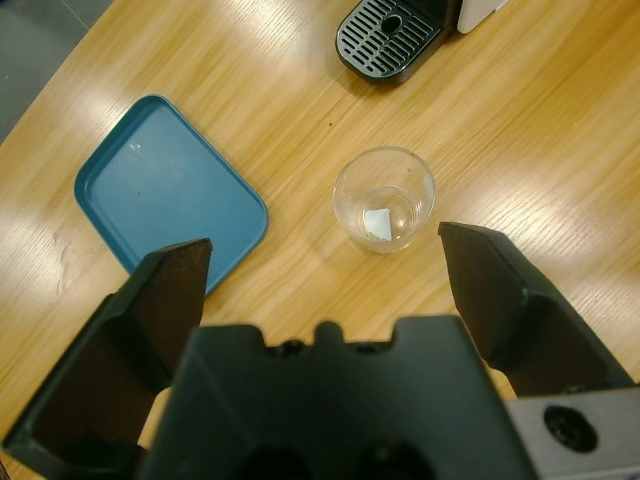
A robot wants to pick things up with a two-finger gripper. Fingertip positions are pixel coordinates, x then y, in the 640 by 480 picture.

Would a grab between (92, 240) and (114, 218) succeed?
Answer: Yes

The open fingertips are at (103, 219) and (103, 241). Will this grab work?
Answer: No

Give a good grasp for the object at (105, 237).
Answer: [[191, 147], [208, 124]]

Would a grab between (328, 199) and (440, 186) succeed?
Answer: Yes

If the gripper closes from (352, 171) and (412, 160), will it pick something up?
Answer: No

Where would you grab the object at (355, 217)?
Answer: [[328, 210], [442, 190]]

